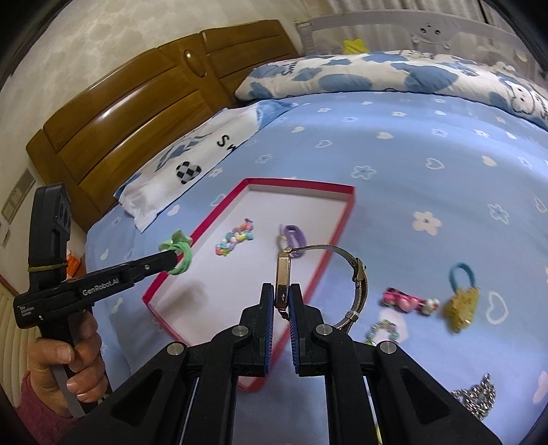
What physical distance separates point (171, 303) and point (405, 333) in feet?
0.982

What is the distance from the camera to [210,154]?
57.5 centimetres

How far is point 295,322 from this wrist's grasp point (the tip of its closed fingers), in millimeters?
48

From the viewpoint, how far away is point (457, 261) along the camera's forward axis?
0.178 metres

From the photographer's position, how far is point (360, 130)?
17.18 inches

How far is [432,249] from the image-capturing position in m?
0.202

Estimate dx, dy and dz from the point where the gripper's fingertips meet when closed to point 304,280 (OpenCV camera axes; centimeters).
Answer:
(2.9, 1.7, 10.9)

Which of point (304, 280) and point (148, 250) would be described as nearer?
point (304, 280)

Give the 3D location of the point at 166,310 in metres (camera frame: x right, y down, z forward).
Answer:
(-0.164, 0.112, 0.263)

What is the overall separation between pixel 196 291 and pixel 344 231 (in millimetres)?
218

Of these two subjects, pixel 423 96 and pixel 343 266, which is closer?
pixel 343 266

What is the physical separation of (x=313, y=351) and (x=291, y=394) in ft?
0.446

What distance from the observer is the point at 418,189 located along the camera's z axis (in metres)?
0.267

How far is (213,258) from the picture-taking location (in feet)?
1.014

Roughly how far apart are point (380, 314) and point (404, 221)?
0.132 m

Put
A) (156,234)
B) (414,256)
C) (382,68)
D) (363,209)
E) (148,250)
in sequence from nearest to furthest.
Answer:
(414,256) < (363,209) < (148,250) < (156,234) < (382,68)

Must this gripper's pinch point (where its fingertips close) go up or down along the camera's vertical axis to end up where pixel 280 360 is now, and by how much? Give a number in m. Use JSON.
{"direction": "down", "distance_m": 0.087}

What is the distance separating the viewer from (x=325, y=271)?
0.238m

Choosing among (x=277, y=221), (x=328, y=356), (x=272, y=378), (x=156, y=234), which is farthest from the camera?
(x=156, y=234)

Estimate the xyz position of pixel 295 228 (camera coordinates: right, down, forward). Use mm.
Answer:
(23, -8, 289)

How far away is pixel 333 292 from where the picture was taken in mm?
217

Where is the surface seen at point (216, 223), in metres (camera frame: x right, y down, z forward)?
(-0.108, -0.020, 0.356)

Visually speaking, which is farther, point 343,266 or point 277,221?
point 277,221

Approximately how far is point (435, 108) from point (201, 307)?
76.5 centimetres

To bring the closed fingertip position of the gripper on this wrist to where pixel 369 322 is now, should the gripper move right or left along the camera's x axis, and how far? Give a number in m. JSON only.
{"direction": "right", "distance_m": 0.087}

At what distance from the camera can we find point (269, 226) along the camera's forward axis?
320 millimetres

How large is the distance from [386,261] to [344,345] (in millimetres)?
186
